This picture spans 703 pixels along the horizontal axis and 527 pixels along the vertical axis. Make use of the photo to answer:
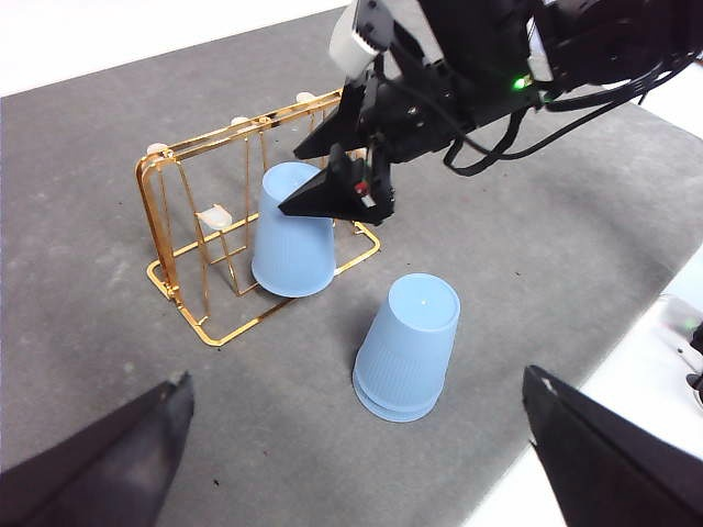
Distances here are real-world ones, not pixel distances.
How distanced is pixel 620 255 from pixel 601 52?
0.414m

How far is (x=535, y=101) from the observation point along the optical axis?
334 mm

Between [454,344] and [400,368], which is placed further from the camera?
[454,344]

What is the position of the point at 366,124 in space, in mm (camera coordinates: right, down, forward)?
(5, -105, 377)

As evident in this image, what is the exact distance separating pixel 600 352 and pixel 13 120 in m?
0.787

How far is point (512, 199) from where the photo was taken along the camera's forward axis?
0.688m

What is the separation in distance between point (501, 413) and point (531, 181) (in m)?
0.376

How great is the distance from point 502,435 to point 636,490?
1.334 feet

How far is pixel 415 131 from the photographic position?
365mm

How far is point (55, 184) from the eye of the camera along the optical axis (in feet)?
1.967

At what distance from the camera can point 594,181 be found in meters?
0.738

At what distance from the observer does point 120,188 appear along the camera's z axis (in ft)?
1.997

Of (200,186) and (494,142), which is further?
(494,142)

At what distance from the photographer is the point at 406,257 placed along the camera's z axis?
59.2cm

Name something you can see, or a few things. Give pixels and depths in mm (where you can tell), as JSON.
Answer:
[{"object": "gold wire cup holder", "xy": [203, 231]}, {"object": "pale blue ribbed plastic cup", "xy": [293, 230], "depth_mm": 426}]

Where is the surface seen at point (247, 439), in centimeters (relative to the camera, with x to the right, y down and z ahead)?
(-9.5, 15.0, 42.7)

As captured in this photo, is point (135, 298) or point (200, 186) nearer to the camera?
point (135, 298)

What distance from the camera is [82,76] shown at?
0.757 m
